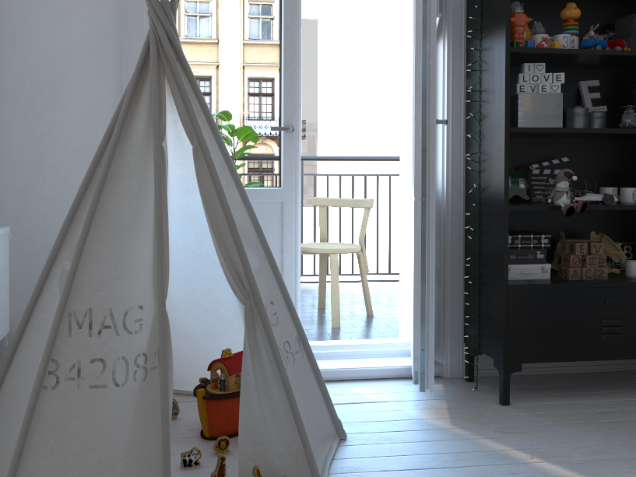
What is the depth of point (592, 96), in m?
2.990
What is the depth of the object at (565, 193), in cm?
267.5
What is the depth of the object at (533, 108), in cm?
277.1
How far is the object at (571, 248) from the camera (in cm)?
294.1
